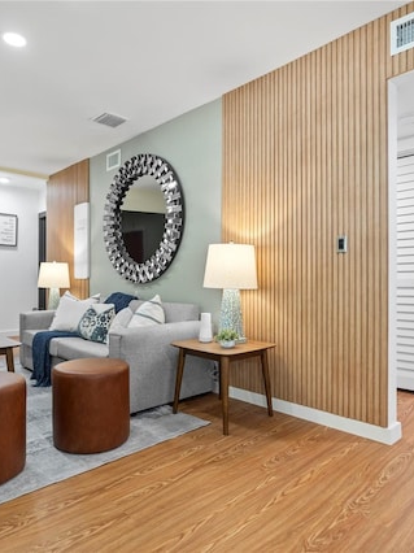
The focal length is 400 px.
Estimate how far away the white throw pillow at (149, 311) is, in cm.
357.5
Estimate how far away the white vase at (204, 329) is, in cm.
314.5
